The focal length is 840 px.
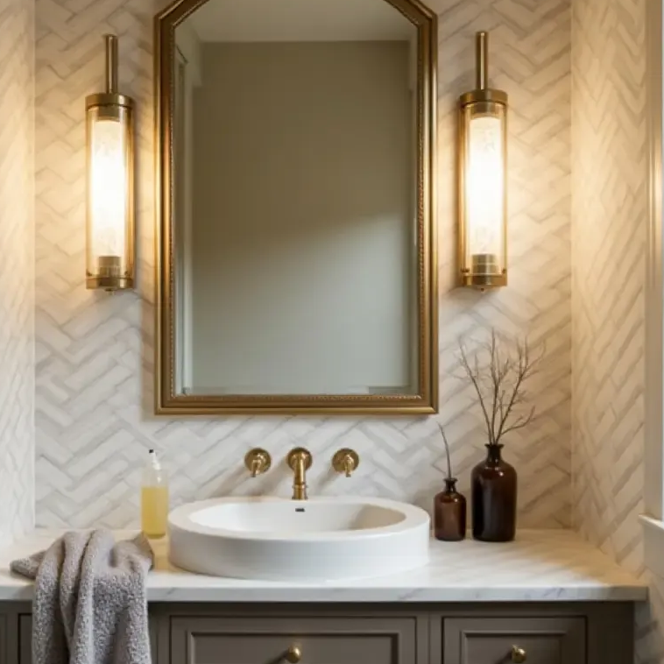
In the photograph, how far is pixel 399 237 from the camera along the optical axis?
2.10 metres

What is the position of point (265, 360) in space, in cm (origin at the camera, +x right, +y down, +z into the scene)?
(-16, 7, 210)

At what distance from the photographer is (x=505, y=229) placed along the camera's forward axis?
6.80ft

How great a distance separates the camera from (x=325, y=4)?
2.09 m

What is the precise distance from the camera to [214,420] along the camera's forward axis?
6.91ft

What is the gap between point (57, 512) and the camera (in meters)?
2.10

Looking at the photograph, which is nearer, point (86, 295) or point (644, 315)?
point (644, 315)

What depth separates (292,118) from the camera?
2079 millimetres

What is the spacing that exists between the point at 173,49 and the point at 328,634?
142 centimetres

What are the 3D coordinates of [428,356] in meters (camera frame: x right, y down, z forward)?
(0.24, 0.06, 2.10)

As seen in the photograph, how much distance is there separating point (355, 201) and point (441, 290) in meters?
0.31

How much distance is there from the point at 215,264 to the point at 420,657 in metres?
1.03

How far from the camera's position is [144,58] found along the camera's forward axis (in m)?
2.10

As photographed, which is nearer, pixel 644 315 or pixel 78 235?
pixel 644 315

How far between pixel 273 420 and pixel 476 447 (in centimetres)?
51

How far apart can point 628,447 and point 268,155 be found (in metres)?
1.07

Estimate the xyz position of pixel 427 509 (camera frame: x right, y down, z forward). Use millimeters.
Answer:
(237, 444, 2116)

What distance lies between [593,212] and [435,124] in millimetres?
441

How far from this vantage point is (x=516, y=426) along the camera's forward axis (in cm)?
212

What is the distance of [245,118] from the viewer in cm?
208
